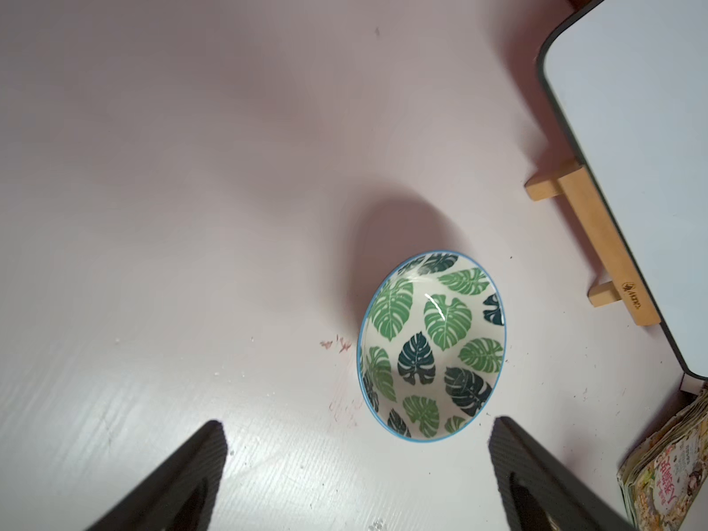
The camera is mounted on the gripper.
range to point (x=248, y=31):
20 centimetres
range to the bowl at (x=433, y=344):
26 centimetres
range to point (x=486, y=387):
23 centimetres
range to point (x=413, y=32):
25 centimetres
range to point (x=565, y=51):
22 centimetres
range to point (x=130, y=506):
6 centimetres
